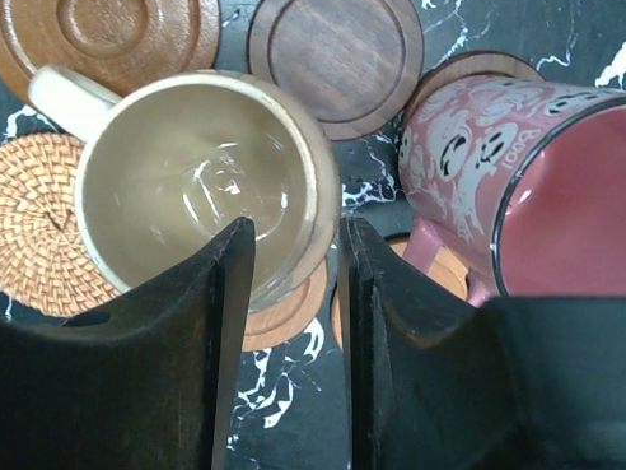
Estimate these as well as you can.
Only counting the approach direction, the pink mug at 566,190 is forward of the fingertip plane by 6 cm.
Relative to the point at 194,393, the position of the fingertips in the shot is higher.
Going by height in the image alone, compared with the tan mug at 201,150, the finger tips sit lower.
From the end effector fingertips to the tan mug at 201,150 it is 7 cm.
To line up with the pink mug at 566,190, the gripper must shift right.
